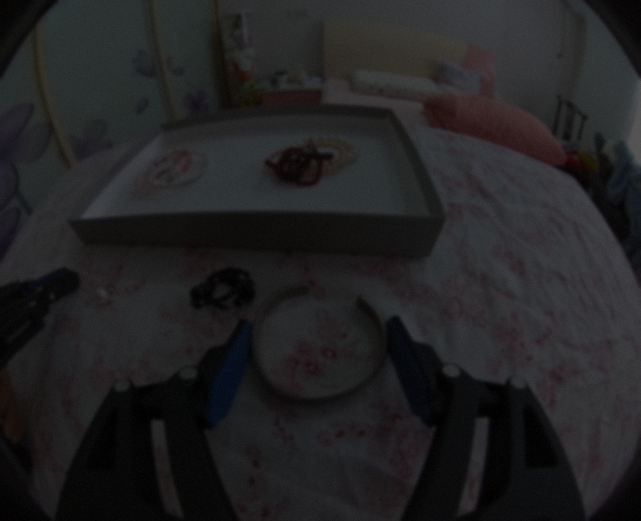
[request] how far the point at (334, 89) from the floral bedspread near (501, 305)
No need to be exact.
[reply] about 1760 mm
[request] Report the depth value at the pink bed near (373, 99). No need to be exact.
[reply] about 1267 mm
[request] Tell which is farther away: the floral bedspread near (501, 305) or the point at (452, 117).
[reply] the point at (452, 117)
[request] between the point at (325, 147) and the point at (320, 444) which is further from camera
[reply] the point at (325, 147)
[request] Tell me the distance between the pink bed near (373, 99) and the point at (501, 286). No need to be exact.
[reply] about 1527 mm
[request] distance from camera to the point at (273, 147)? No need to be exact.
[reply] about 245 mm
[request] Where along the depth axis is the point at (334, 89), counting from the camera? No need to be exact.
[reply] about 1412 mm
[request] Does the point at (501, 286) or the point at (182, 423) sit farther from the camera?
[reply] the point at (501, 286)
